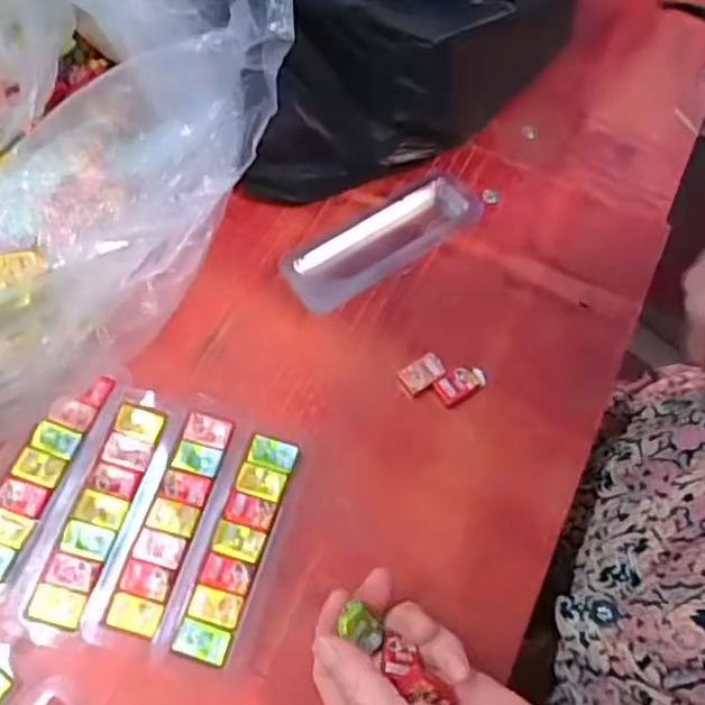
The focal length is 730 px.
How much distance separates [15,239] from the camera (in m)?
0.422

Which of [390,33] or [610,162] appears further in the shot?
[610,162]

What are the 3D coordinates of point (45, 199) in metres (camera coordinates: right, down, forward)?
(-0.180, -0.090, 0.425)

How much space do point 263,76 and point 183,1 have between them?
53 mm

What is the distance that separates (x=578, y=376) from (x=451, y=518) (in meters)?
0.119

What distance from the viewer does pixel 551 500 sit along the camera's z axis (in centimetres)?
40.9

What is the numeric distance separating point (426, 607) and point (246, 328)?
19.4 cm

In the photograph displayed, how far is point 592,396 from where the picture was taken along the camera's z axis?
434 millimetres

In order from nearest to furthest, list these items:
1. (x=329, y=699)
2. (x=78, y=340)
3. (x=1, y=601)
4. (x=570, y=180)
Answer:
1. (x=329, y=699)
2. (x=1, y=601)
3. (x=78, y=340)
4. (x=570, y=180)

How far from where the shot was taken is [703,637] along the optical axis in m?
0.363

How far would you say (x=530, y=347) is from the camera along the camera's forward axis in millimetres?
455

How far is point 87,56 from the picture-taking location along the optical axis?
0.480 meters

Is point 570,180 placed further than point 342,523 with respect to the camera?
Yes

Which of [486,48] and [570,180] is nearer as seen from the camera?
[486,48]

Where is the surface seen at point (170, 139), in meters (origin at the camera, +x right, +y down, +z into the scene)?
(-0.103, -0.120, 0.409)

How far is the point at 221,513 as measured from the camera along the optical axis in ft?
1.286

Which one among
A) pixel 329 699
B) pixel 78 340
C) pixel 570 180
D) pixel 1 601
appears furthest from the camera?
pixel 570 180

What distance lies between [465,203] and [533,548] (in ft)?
0.754

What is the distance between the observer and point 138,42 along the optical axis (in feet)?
1.237

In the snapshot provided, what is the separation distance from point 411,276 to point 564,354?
107 millimetres

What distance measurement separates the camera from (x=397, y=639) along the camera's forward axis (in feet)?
1.124

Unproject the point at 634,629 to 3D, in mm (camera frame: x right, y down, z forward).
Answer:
(154, 151, 397)

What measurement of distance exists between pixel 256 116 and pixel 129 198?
9.1cm
